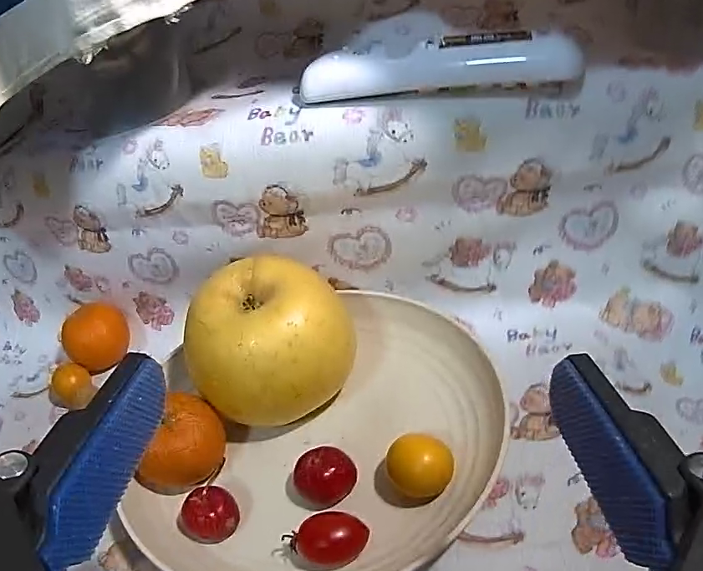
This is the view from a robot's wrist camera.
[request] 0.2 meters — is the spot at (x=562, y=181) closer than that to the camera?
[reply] no
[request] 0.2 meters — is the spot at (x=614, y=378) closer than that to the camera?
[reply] no
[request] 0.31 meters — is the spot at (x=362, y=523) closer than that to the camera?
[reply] yes
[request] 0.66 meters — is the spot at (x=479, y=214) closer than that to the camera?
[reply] yes
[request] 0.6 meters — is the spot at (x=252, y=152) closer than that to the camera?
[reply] yes
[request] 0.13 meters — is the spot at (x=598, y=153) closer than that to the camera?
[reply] no
